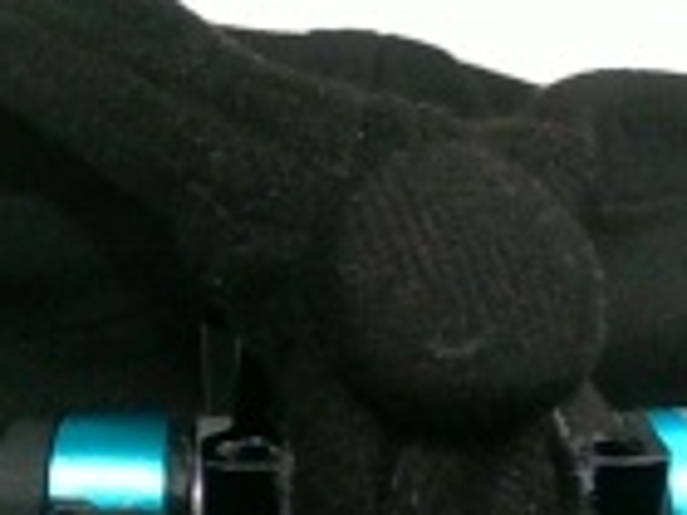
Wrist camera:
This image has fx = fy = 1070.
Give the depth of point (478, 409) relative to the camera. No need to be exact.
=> Around 8cm.
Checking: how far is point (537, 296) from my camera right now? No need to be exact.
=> Around 8cm.
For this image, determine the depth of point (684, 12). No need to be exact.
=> Around 44cm.
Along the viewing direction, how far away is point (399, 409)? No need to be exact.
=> Around 8cm.
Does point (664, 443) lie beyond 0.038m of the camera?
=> Yes.
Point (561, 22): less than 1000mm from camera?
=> Yes.
